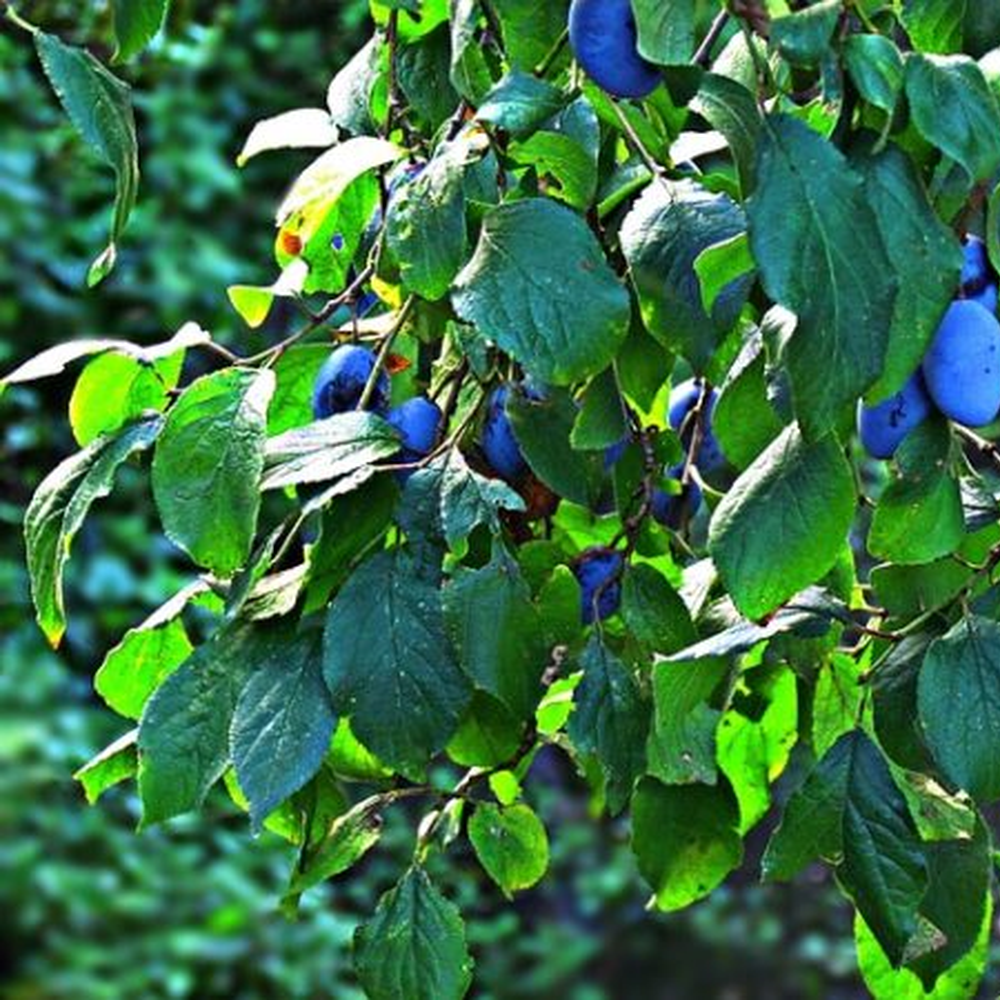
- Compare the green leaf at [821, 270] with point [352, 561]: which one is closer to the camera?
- the green leaf at [821, 270]
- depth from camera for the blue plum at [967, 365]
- 114.4 cm
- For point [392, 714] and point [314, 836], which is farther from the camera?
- point [314, 836]
